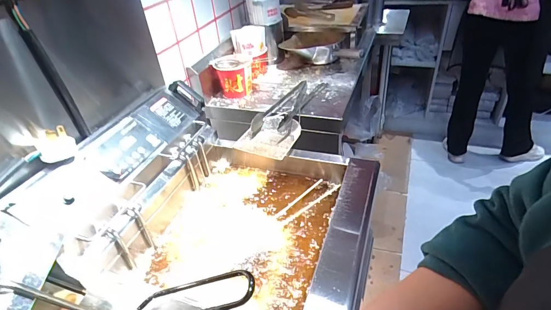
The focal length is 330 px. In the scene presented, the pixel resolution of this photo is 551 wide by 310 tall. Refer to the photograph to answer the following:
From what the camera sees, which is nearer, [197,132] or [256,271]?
[256,271]

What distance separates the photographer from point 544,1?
54.71 inches

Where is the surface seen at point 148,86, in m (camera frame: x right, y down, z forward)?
(-0.352, -0.189, 0.926)

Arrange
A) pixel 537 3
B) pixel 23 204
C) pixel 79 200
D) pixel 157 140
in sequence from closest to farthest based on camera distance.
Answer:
pixel 23 204, pixel 79 200, pixel 157 140, pixel 537 3

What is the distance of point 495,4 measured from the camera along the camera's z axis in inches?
57.41

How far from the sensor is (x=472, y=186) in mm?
1880

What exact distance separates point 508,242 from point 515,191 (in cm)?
5.2

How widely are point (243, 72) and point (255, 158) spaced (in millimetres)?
324

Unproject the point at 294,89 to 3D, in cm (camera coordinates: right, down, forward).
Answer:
(6.6, -22.3, 113.5)

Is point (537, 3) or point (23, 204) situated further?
point (537, 3)

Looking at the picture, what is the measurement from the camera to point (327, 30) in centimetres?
132.2

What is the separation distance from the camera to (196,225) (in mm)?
793

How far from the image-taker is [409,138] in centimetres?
212.9

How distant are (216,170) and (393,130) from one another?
5.056 feet

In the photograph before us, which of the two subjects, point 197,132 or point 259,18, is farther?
point 259,18

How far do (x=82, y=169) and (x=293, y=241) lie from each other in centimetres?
45.3

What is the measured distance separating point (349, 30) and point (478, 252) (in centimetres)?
113.3

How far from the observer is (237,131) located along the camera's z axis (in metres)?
1.143

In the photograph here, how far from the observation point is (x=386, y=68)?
1.994m

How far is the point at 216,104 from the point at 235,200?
0.407 meters

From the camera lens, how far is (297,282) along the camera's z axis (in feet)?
2.154

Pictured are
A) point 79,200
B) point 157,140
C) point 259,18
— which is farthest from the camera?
point 259,18

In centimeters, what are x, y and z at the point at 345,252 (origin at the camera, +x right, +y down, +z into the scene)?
(13.1, 18.2, 62.0)
